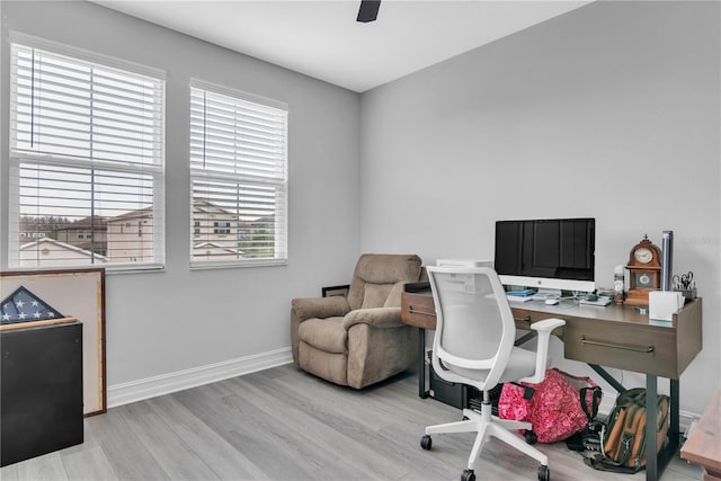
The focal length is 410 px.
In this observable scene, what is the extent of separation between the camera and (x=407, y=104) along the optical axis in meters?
3.91

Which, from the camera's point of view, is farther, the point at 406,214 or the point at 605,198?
the point at 406,214

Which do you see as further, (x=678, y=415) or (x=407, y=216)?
(x=407, y=216)

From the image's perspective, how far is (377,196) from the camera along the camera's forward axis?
421 cm

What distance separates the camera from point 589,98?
8.99 ft

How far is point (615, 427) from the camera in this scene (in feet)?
6.95

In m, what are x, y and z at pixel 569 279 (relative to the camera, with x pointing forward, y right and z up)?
(2.46, 1.24, -0.23)

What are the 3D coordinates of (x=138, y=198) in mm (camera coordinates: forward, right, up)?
(2951, -1587, 297)

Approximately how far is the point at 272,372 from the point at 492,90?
9.60 ft

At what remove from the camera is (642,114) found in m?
2.52

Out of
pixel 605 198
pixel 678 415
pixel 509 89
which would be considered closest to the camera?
pixel 678 415

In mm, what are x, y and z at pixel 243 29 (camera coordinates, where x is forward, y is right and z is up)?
(3070, -865, 1563)

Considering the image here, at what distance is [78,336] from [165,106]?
1688mm

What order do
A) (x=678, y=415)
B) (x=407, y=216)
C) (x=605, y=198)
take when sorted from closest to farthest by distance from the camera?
(x=678, y=415)
(x=605, y=198)
(x=407, y=216)

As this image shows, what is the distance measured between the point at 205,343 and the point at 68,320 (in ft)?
3.39

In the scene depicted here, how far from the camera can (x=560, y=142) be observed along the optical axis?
113 inches

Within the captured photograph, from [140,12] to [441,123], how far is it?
2412mm

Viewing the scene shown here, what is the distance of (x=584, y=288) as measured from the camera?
7.82ft

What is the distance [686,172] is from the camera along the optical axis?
2.37 metres

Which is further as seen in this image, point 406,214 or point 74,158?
point 406,214

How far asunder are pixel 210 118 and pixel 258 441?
2.42 m

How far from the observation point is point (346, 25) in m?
2.98

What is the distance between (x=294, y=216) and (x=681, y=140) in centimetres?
290
